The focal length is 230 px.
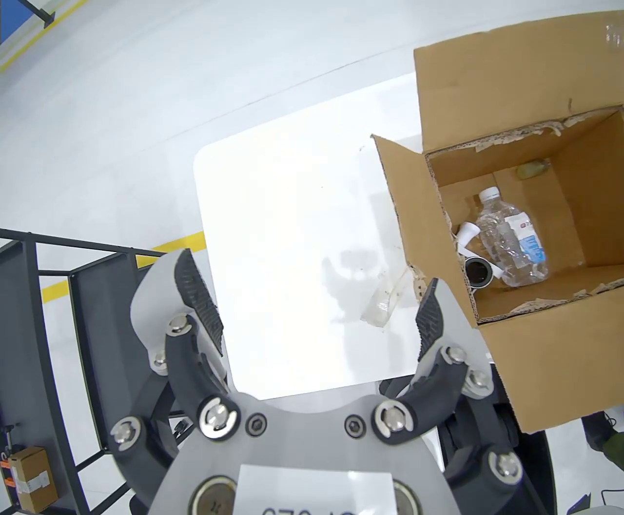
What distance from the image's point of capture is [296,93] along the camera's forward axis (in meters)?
1.21

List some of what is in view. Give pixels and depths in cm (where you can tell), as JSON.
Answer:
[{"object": "dark cylinder", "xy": [478, 271], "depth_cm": 37.5}, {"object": "clear water bottle", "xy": [511, 243]}, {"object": "black metal rack", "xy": [73, 292], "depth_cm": 95.5}]

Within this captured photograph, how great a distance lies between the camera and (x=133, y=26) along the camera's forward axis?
4.845 feet

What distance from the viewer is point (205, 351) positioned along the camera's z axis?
8.5cm

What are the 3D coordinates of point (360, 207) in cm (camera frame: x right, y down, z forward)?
(11.9, -11.2, 47.7)

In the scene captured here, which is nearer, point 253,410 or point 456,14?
point 253,410

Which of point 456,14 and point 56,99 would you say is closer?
point 456,14

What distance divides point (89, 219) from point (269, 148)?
1532 mm

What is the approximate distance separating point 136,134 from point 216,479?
1.86m

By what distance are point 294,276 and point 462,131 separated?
1.185 ft

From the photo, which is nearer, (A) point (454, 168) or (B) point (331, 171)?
(A) point (454, 168)

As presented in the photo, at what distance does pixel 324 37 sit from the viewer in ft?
3.96

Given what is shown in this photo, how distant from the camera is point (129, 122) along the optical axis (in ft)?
4.58

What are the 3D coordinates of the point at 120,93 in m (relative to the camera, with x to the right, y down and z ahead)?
(-1.205, -1.113, 1.438)

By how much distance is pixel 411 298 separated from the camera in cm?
44.3

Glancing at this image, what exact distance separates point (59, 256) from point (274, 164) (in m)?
1.80

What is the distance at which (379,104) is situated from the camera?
19.09 inches

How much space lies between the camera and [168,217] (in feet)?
4.18
